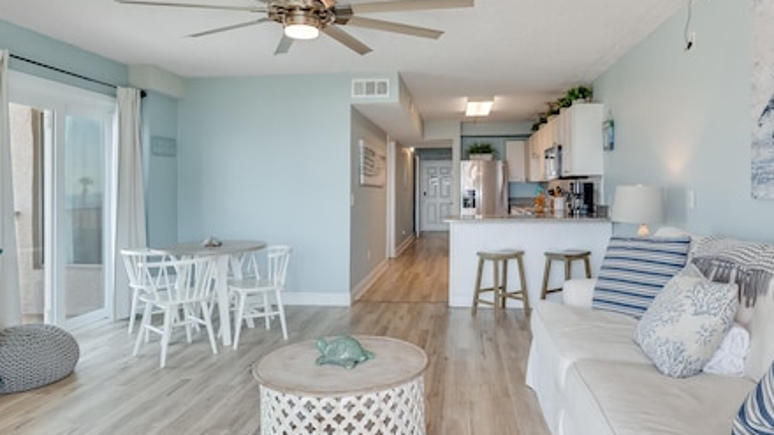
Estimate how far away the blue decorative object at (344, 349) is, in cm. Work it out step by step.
Endpoints: (318, 356), (373, 357)
True size ≈ 25.6 cm
Size in the image = √((373 - 318)² + (357 - 356)²) = 55 px
Focal length ≈ 530 px
Distance = focal length · true size / size in the image = 530 · 25.6 / 55 = 246.7 cm
